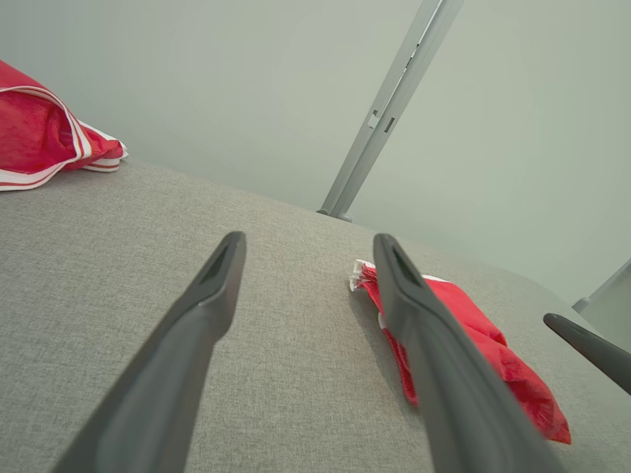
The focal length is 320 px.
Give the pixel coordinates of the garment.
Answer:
[480, 336]

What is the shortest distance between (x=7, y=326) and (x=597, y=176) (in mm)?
1192

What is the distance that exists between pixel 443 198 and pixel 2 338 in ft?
2.835

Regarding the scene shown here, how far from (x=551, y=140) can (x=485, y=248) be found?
328mm

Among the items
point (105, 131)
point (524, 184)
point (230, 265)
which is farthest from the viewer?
point (524, 184)

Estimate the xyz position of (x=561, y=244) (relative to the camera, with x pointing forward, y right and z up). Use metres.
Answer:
(0.999, 0.746, -0.024)

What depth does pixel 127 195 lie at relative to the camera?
317 mm

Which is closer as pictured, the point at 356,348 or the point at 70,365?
the point at 70,365

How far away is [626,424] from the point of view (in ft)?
1.202

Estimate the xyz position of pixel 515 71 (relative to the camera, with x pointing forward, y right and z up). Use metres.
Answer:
(0.692, 0.433, 0.358)

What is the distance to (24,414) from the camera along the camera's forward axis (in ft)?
0.490

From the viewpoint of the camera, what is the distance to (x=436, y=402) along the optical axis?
0.065 meters

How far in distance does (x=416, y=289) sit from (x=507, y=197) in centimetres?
93.4

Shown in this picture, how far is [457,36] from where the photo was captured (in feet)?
2.090

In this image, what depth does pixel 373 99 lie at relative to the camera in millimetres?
674

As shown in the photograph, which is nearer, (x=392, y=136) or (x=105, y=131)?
(x=105, y=131)

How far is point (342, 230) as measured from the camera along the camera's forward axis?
0.466 meters

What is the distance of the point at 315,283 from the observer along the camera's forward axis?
0.323 meters
